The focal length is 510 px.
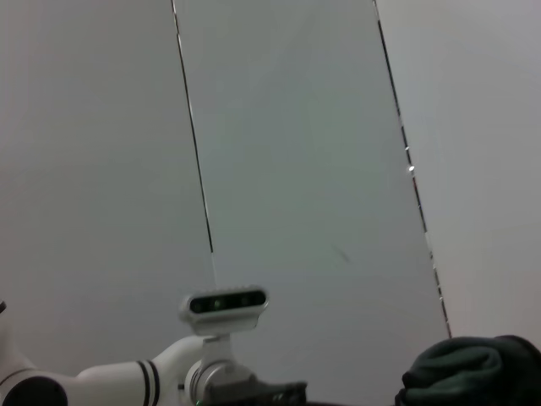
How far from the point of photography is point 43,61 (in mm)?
853

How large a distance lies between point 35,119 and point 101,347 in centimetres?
37.6

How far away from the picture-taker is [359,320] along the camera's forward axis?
0.86 meters

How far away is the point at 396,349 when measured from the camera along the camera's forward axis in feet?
2.81

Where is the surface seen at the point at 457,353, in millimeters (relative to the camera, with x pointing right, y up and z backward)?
(217, -178, -619)

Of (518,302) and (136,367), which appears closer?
(136,367)

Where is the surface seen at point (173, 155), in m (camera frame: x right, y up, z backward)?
(-0.173, 0.083, -0.862)

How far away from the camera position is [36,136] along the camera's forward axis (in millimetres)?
824

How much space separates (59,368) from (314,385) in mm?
385

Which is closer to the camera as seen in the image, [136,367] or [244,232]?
[136,367]

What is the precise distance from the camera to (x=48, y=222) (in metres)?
0.80

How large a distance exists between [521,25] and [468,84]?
114 mm

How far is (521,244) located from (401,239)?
0.20 meters

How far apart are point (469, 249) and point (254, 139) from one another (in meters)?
0.40

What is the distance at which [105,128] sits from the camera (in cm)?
84.9

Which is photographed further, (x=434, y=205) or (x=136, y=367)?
(x=434, y=205)

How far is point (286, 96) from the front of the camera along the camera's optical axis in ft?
3.02

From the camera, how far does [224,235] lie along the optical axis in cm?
84.9

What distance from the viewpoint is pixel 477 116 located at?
2.628 ft

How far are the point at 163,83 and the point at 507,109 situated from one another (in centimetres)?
55.3

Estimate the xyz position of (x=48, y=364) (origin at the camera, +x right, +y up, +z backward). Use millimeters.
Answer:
(-330, -233, -750)
